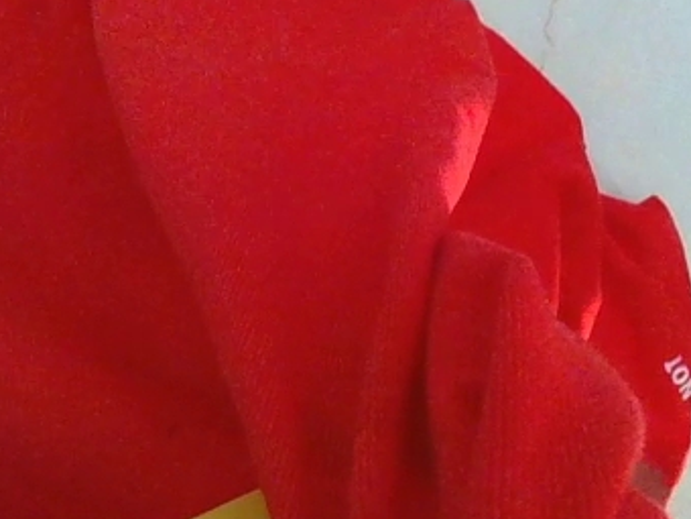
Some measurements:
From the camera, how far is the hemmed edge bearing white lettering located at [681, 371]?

0.354 m

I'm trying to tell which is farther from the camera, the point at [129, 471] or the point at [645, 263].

the point at [645, 263]

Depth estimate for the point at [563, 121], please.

0.361 m

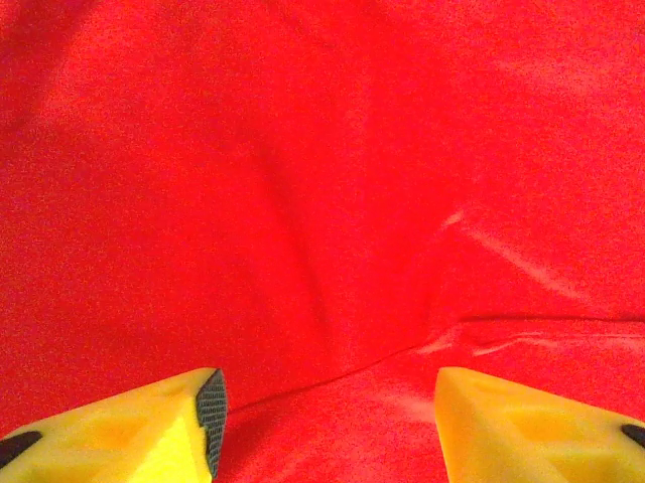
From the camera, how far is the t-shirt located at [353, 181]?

0.181 m

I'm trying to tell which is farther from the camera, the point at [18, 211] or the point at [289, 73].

the point at [289, 73]

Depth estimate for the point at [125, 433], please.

0.072 m

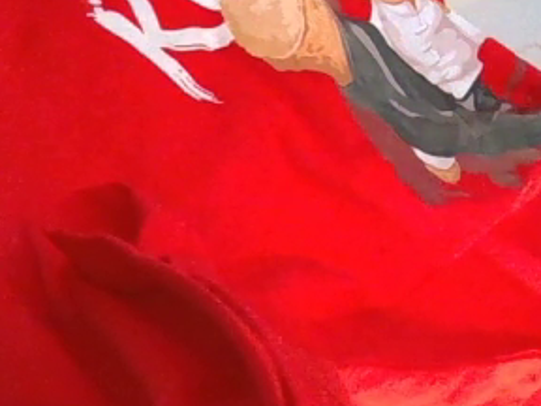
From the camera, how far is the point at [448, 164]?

0.373 m

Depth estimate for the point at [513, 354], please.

0.371 m

